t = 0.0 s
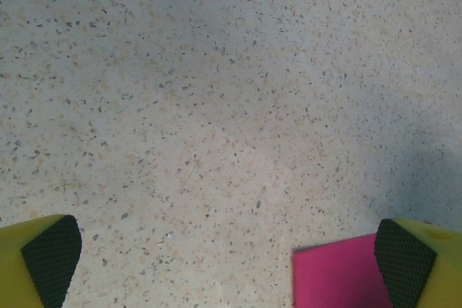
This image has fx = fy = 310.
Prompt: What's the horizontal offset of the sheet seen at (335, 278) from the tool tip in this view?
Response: Right: 9.1 centimetres

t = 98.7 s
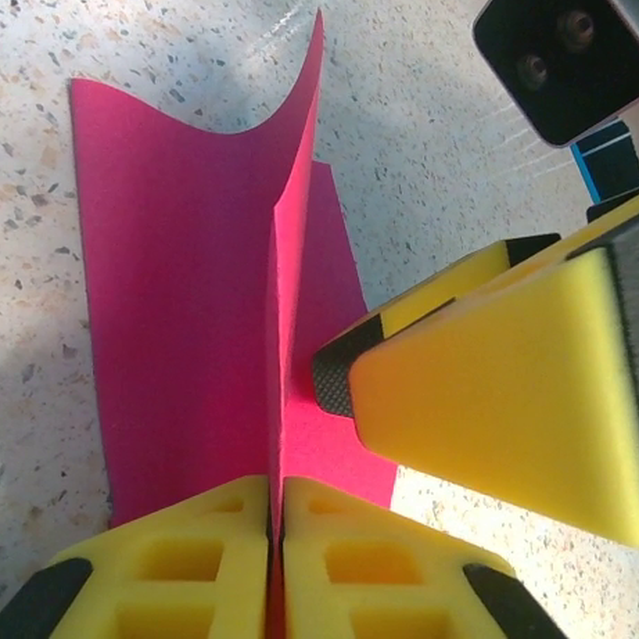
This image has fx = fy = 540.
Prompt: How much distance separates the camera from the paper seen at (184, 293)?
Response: 13.0 centimetres

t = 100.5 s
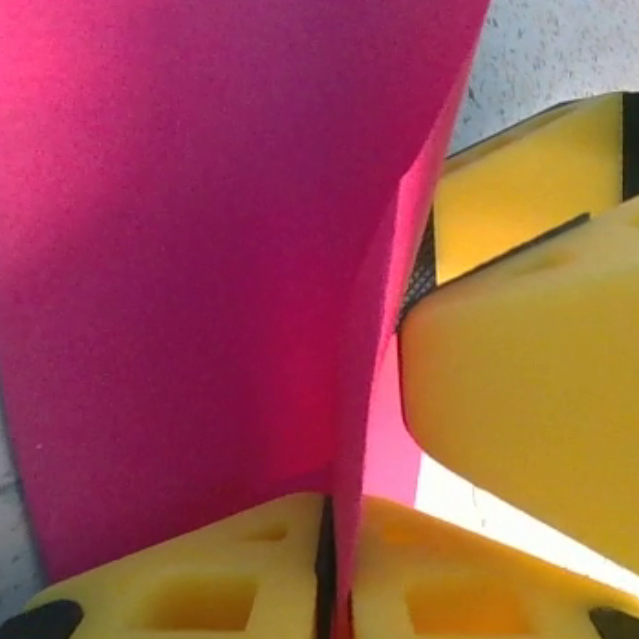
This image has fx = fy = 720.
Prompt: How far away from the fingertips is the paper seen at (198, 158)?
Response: 5.5 centimetres

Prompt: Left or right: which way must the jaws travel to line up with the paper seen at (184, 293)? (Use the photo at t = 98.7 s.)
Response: Left

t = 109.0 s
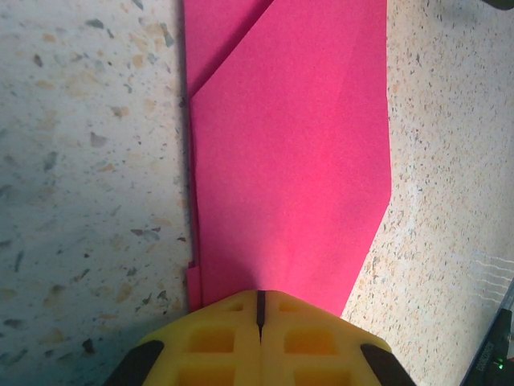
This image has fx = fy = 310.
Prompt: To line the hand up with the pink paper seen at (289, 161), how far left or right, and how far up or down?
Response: Right: 0.8 centimetres; up: 3.8 centimetres

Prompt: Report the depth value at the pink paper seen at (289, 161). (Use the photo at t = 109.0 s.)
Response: 9.5 centimetres

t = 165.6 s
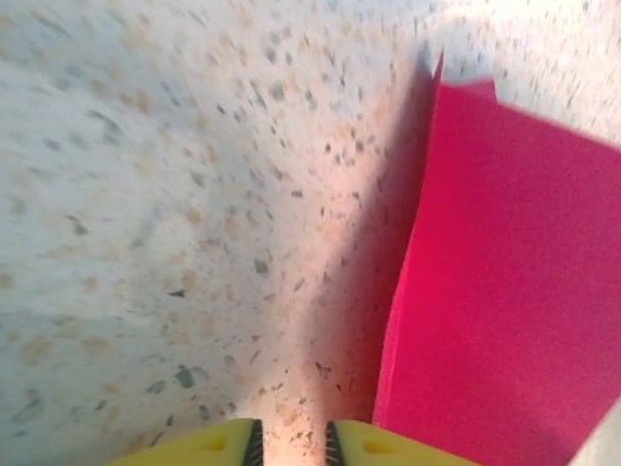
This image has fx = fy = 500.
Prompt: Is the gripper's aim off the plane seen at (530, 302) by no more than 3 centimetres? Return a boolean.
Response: False

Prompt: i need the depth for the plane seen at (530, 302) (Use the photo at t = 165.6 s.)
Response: 12.2 centimetres

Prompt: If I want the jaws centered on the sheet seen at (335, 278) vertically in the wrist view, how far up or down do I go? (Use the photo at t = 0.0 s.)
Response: Down: 16.5 centimetres

